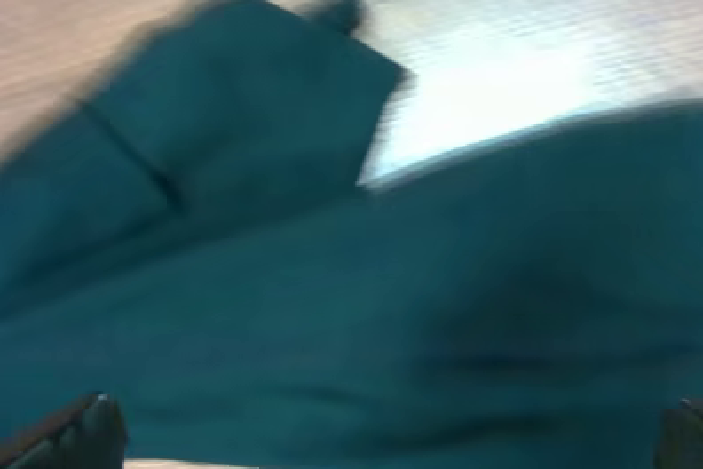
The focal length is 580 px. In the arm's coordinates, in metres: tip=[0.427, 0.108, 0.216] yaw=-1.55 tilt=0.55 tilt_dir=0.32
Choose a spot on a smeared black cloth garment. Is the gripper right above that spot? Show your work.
Smeared black cloth garment: at (432, 338)
Where the gripper would land: (462, 317)
Error right in the picture ≈ -0.017 m
Error up in the picture ≈ -0.012 m
Picture right, in the arm's axes = (cos(yaw), sin(yaw)) = (cos(-1.55), sin(-1.55)) = (0.021, -1.000)
Picture up, in the arm's axes = (-sin(yaw), cos(yaw)) = (1.000, 0.021)
Move = error right * picture right + error up * picture up = -0.017 * (0.021, -1.000) + (-0.012) * (1.000, 0.021) = (-0.012, 0.017) m
Target = tip + move = (0.427, 0.108) + (-0.012, 0.017) = (0.415, 0.125) m
Length of the move = sqrt((-0.012)^2 + 0.017^2) = 0.021 m
Lined up (within 0.02 m)? 0.021 >= 0.02, so no
